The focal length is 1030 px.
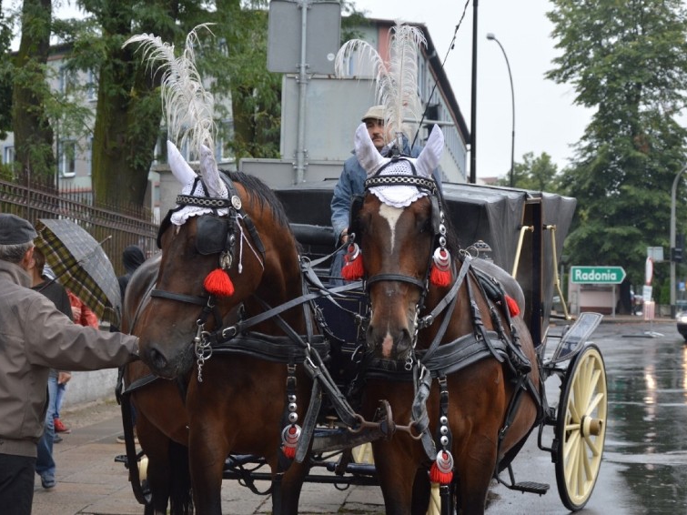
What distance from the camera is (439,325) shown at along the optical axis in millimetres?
4904

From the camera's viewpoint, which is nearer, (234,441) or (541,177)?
(234,441)

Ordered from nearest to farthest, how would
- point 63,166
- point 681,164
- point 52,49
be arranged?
point 52,49
point 681,164
point 63,166

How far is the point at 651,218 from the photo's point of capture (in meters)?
50.1

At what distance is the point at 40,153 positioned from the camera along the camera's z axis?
20477mm

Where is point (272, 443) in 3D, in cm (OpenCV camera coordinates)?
(-33, 87, 483)

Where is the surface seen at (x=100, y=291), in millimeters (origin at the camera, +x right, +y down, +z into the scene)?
(-1657, 233, 7061)

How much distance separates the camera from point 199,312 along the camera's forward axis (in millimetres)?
4397

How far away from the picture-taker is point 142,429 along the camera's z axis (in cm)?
606

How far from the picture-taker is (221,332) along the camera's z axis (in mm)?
4662

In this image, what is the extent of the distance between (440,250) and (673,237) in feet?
144

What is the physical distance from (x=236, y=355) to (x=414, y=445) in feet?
3.05

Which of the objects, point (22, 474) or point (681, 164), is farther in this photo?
point (681, 164)

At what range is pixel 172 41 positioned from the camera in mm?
18747

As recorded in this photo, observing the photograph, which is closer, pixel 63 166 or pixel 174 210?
pixel 174 210

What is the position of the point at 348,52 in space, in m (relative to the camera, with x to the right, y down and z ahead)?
(0.03, -1.15, 5.82)

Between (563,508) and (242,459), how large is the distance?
10.3 feet

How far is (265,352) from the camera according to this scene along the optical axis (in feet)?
15.9

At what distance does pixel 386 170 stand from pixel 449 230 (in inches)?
16.8

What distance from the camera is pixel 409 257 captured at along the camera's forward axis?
14.6 feet

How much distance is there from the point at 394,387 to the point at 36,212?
7.55 metres

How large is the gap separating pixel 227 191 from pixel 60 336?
97 cm

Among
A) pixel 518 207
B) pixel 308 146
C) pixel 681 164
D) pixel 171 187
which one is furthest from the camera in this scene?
pixel 681 164
